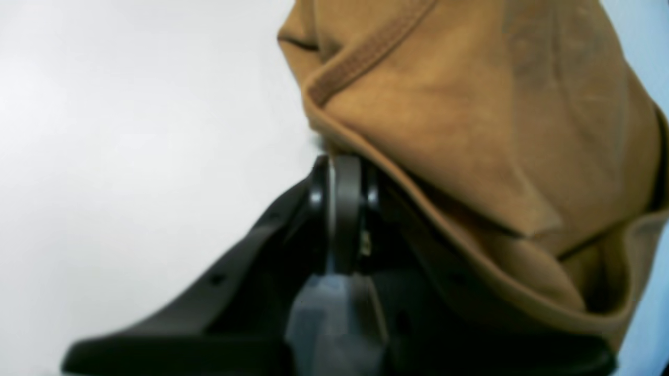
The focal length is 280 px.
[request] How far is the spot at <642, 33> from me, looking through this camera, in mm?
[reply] approximately 210 mm
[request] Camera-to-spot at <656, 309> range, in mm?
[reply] approximately 193 mm
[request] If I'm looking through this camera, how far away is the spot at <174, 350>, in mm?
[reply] approximately 39 mm
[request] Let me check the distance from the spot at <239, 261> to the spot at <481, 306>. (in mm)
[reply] approximately 53 mm
